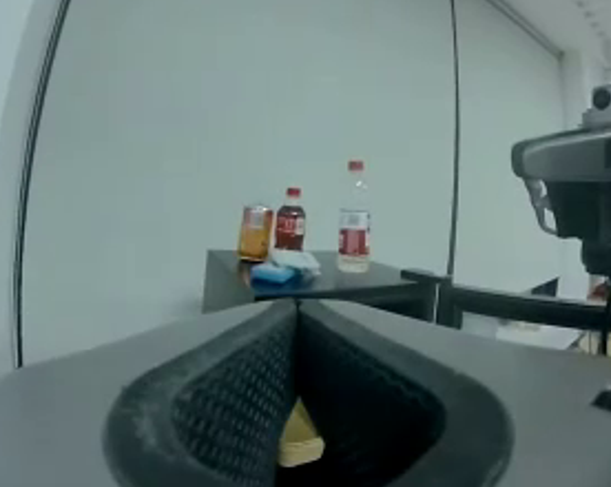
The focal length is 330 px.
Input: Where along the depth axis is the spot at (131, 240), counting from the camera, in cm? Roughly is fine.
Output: 92
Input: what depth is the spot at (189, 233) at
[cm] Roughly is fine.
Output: 100
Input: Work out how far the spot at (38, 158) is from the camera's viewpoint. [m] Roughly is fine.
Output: 0.76
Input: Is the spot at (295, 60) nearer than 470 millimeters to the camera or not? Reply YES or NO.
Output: NO
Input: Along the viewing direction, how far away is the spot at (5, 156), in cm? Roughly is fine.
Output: 61
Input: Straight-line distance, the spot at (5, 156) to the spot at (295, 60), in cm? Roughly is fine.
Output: 94
